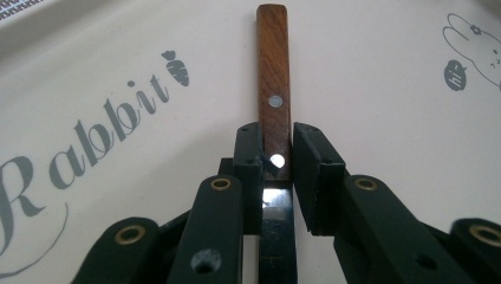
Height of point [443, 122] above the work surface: 0.0 centimeters.
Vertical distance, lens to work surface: 10.4 centimeters.
